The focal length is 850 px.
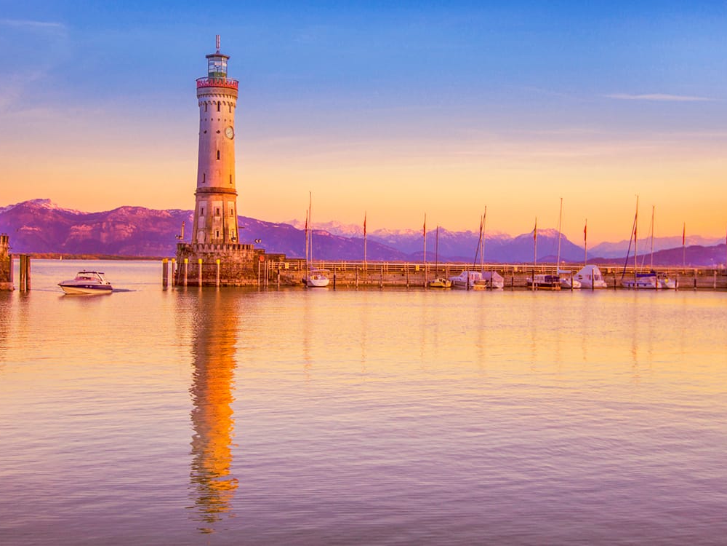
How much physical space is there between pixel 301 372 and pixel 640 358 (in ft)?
49.8

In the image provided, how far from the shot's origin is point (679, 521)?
43.3 feet

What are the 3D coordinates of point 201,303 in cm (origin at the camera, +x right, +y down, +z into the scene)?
(-1377, 264, 7263)

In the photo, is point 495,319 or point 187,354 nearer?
point 187,354

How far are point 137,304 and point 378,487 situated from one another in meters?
63.3

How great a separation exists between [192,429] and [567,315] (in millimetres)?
50397

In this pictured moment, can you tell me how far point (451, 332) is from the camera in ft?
158

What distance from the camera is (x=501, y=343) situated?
1644 inches

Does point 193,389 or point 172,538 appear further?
point 193,389

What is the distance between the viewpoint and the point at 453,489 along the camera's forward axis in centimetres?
1487

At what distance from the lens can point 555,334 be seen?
1879 inches

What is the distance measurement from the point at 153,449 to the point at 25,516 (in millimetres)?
4665

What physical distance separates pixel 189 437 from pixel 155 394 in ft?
20.5

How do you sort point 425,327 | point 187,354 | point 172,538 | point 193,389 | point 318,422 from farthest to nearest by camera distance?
point 425,327 → point 187,354 → point 193,389 → point 318,422 → point 172,538

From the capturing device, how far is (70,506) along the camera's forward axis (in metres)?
13.6

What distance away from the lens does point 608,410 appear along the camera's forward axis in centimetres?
2280

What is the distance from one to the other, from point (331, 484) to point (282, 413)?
710 centimetres

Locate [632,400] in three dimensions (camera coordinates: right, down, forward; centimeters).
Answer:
(785, 370, 2469)

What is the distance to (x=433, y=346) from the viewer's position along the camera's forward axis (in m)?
40.0

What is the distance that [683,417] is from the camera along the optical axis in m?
22.1

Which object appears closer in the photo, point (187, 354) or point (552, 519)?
point (552, 519)

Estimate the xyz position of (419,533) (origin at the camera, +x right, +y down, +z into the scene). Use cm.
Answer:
(82, 382, 1244)

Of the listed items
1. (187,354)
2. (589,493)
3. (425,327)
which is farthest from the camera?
(425,327)
